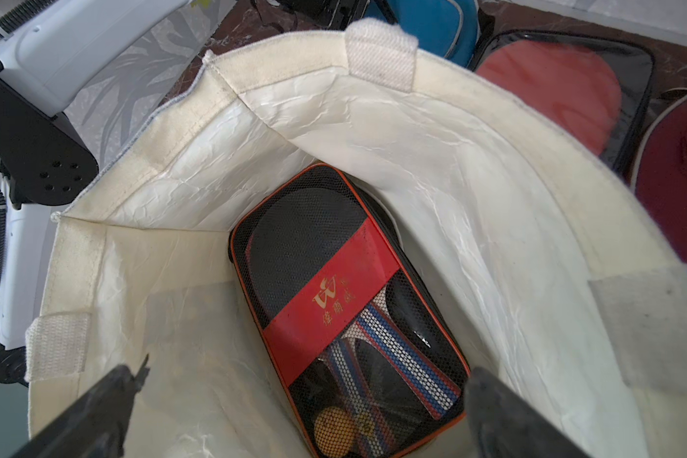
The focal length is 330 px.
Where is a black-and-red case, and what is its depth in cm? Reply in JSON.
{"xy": [370, 362], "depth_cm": 31.6}
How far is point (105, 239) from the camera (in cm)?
23.9
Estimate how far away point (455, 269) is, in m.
0.31
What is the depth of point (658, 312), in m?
0.11
